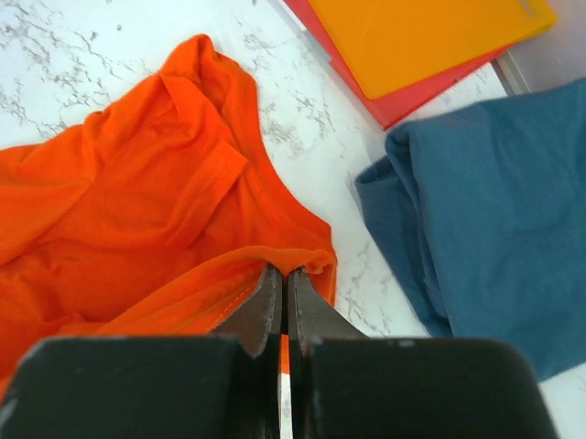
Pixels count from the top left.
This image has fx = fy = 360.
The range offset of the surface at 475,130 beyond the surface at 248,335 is 9.9 inches.
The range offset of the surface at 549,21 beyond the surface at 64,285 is 3.2 inches.
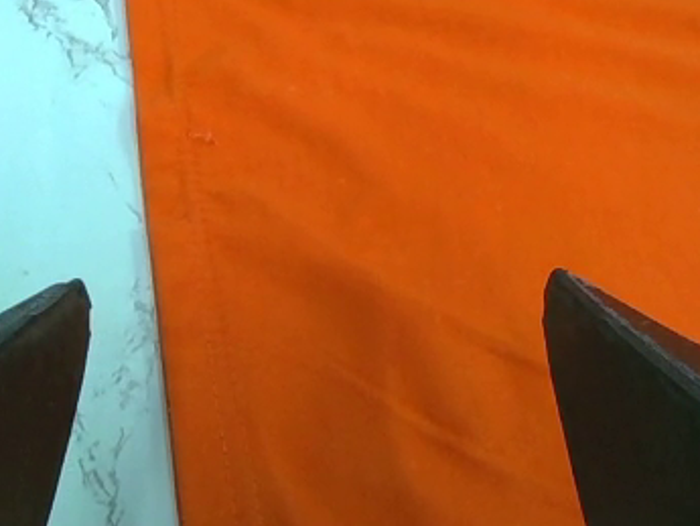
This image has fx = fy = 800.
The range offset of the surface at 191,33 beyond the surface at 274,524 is 2.7 inches.
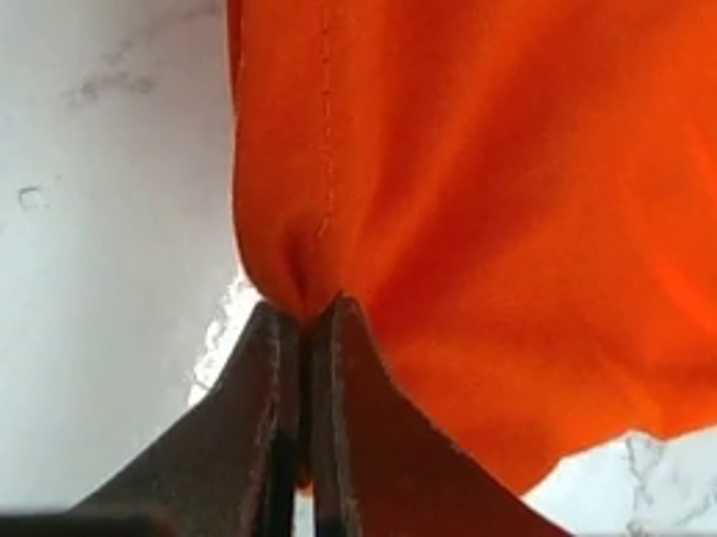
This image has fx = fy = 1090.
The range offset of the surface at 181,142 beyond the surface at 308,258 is 2.8 inches.
